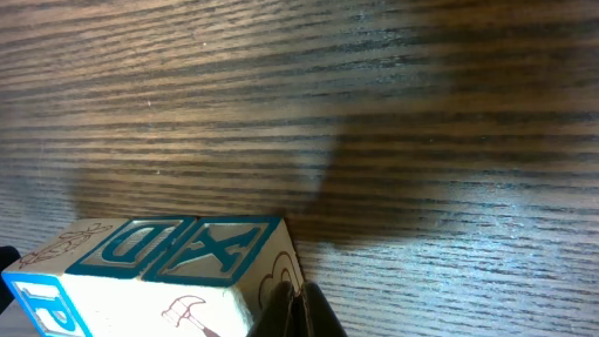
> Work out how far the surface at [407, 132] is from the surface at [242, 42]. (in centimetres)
4.3
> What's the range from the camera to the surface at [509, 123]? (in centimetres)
7.7
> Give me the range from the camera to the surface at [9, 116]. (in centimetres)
13.0
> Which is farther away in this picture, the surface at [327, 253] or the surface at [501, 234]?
surface at [327, 253]
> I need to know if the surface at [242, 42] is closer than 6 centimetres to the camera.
nope
